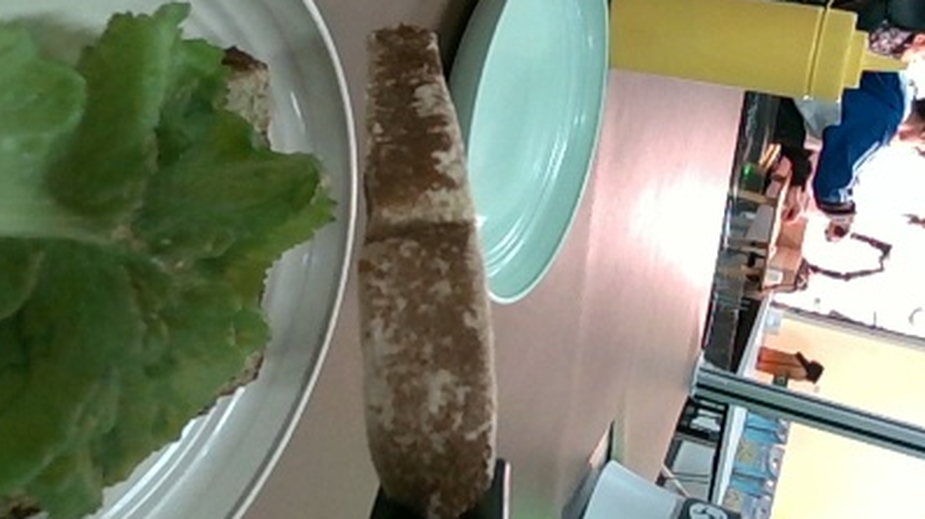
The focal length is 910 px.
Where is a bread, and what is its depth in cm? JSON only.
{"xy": [420, 266], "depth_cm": 13.5}
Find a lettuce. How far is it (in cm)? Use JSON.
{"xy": [64, 231], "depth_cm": 17.0}
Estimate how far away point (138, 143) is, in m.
0.183
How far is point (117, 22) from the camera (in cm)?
19.4
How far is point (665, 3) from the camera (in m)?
0.618
